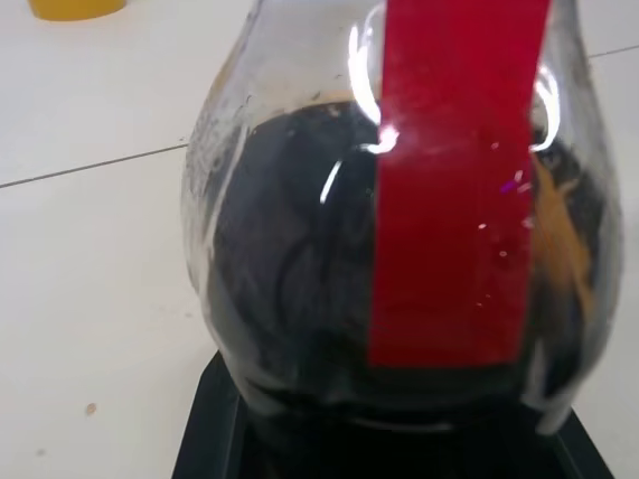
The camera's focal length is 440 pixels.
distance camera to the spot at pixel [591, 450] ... 64mm
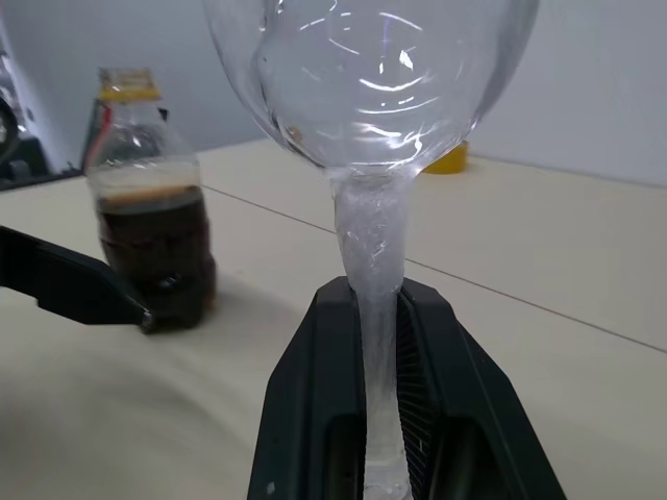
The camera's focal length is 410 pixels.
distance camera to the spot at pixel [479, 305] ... 292mm
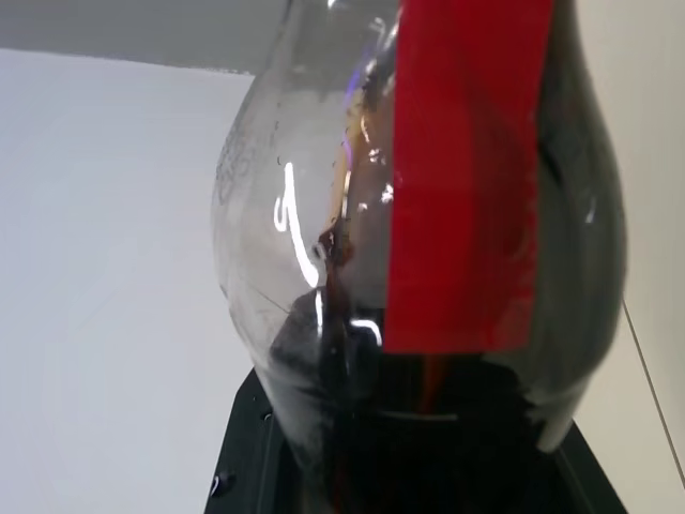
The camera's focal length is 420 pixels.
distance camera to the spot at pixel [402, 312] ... 98mm
